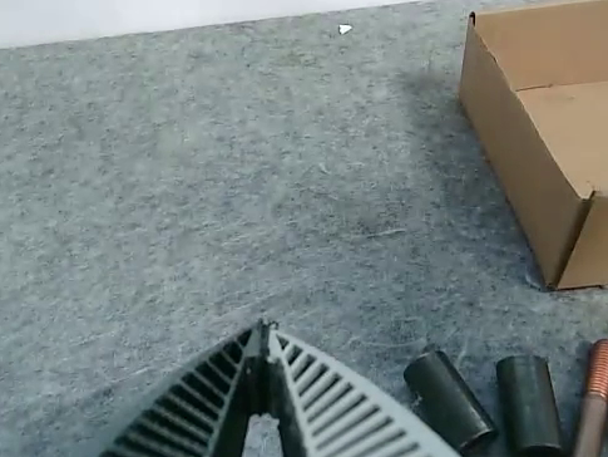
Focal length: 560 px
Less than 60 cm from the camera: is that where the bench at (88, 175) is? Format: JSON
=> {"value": true}
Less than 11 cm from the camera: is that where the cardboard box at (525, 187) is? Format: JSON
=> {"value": false}
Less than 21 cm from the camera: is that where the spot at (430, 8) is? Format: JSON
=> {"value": false}
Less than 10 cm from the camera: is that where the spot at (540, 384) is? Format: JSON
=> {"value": false}
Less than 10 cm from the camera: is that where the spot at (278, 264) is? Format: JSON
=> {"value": false}
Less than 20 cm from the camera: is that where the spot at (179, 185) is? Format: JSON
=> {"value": false}
